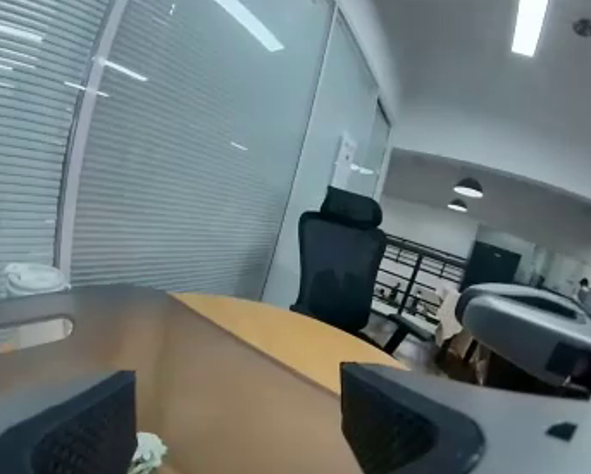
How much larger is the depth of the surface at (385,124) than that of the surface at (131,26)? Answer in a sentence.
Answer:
I'd say 2431 millimetres.
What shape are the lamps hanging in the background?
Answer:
The hanging lamps are dome-shaped.
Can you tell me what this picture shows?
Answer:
It shows a tilted view of an office with a black high-backed chair by a wooden table, glass partitions with blinds, and a translucent bin and dark gripper fingers in the foreground.
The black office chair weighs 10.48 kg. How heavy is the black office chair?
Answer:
10.48 kg
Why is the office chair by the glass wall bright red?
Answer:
It isn't red; it's black.
